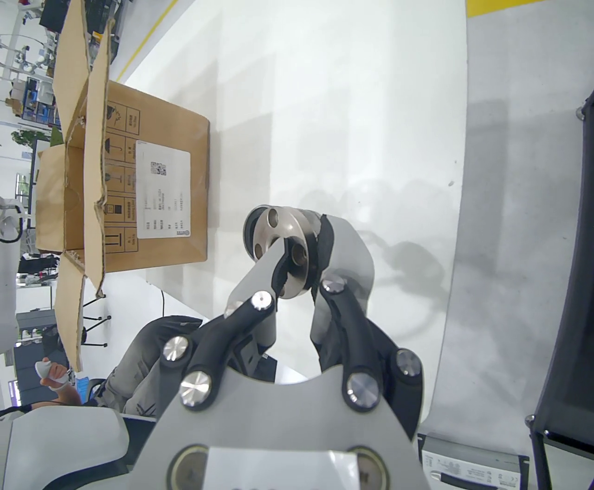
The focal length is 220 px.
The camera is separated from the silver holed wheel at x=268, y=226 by 14.4 cm.
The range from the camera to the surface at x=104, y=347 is 316.2 cm.
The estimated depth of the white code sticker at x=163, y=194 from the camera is 30.8 cm.
